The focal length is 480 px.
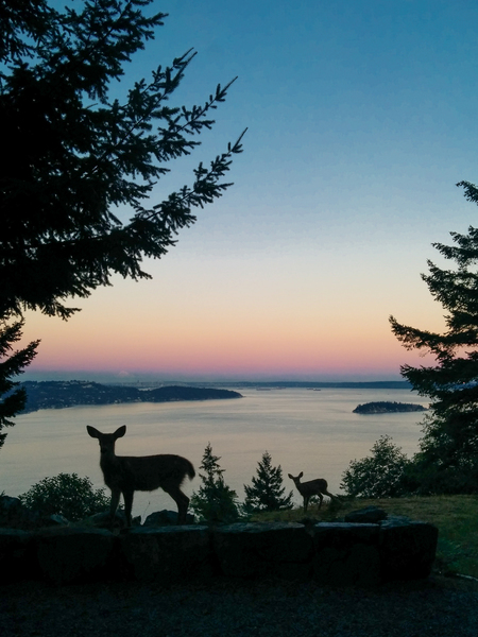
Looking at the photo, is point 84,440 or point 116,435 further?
point 84,440

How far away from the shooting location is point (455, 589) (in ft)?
17.1

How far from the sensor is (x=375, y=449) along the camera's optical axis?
36656 mm

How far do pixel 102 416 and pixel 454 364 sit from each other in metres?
19.4

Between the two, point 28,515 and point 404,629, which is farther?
point 28,515

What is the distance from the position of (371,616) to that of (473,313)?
9.38 meters

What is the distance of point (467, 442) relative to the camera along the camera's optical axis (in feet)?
40.4

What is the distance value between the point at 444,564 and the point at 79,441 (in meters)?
58.5

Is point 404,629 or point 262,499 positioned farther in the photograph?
point 262,499

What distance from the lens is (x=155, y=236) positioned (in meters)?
6.04

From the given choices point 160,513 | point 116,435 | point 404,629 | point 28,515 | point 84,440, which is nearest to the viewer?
point 404,629

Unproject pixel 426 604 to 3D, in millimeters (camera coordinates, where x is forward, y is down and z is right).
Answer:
(4812, 2873, 1881)

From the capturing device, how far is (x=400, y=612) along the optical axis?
15.2ft

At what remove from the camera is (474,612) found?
15.2ft

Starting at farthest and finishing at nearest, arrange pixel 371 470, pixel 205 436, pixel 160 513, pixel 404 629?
pixel 205 436 → pixel 371 470 → pixel 160 513 → pixel 404 629

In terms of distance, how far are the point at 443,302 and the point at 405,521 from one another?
28.3 ft

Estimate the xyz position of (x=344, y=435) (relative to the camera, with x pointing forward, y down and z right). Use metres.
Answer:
(59.81, 14.64, 13.18)

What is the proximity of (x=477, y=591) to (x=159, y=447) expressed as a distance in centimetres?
2537

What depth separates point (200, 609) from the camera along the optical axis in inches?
182

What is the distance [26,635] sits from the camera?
412cm

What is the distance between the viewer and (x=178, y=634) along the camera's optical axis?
4.14 meters

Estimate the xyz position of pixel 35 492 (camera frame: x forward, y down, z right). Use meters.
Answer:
(32.25, 11.68, -13.68)

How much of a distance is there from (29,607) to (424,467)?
11300mm
